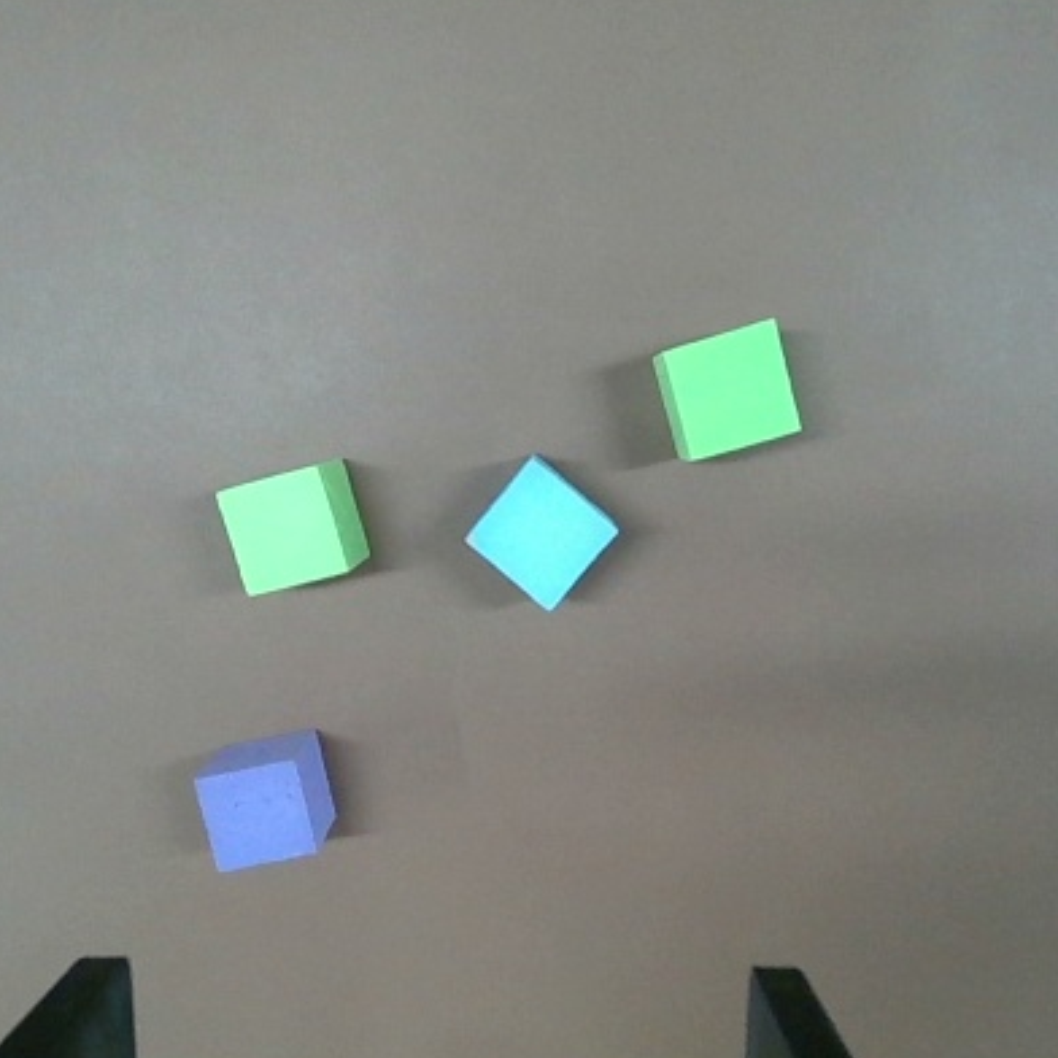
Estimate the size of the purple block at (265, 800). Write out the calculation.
True size ≈ 7.4 cm
Edge pixels: (204, 813), (328, 788)
Apparent size = √((328 - 204)² + (813 - 788)²) = 126 px
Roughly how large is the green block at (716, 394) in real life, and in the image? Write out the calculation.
True size ≈ 6.5 cm
Edge pixels: (667, 407), (788, 376)
Apparent size = √((788 - 667)² + (407 - 376)²) = 125 px
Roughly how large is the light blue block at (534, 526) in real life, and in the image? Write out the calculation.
True size ≈ 6.1 cm
Edge pixels: (499, 496), (585, 570)
Apparent size = √((585 - 499)² + (570 - 496)²) = 113 px
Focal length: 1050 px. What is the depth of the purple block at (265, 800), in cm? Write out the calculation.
Depth = focal length × true size / apparent size = 1050 × 7.4 / 126 = 61.7 cm
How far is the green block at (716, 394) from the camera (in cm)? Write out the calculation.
Depth = focal length × true size / apparent size = 1050 × 6.5 / 125 = 54.6 cm
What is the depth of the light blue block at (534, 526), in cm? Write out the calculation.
Depth = focal length × true size / apparent size = 1050 × 6.1 / 113 = 56.7 cm
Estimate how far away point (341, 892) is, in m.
0.680
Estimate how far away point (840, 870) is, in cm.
66.5
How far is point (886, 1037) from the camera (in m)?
0.687
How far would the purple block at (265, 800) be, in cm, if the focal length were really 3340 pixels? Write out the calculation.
Depth = focal length × true size / apparent size = 3340 × 7.4 / 126 = 196.2 cm
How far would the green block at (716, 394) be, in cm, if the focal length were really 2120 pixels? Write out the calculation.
Depth = focal length × true size / apparent size = 2120 × 6.5 / 125 = 110.2 cm
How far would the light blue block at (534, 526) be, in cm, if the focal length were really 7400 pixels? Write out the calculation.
Depth = focal length × true size / apparent size = 7400 × 6.1 / 113 = 399.5 cm
